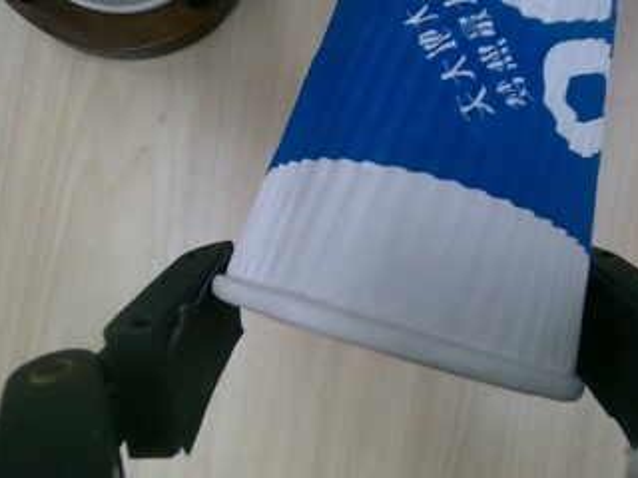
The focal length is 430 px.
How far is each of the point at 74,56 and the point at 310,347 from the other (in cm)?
15.5

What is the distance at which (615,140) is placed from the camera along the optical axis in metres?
0.185

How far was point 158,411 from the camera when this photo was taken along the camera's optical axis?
0.066m

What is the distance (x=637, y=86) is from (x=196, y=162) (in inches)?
7.81

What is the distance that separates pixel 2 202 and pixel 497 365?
205 mm

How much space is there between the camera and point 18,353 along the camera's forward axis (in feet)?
0.620

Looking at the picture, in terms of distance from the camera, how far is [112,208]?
0.613 feet

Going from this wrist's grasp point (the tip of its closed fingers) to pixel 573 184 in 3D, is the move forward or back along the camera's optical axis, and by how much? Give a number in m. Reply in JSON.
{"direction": "back", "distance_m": 0.055}

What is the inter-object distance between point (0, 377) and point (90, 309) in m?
0.046

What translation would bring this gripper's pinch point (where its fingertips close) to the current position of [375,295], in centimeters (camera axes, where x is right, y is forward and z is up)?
(-1.2, -6.2, 0.1)

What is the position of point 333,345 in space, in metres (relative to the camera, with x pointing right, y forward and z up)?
(0.007, 0.188, -0.046)

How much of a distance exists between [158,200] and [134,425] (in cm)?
13.3

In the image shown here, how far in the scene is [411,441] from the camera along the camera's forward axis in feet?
0.626

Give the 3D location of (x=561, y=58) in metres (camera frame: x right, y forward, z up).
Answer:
(0.035, 0.060, 0.026)

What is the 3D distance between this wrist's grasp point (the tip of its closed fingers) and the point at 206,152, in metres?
0.107

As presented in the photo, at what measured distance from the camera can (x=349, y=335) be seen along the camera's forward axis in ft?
0.165

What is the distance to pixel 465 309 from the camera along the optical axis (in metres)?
0.051

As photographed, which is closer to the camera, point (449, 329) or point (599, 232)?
point (449, 329)

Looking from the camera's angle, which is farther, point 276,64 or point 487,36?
point 276,64

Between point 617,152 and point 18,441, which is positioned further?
point 617,152

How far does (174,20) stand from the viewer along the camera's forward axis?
173 millimetres

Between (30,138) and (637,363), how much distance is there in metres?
0.216

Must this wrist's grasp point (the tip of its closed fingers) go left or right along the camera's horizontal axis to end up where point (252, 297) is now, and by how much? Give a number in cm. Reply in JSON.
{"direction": "left", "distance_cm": 2.7}

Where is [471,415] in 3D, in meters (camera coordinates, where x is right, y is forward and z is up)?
(0.069, 0.190, -0.080)

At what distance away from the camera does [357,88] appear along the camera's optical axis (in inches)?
2.38
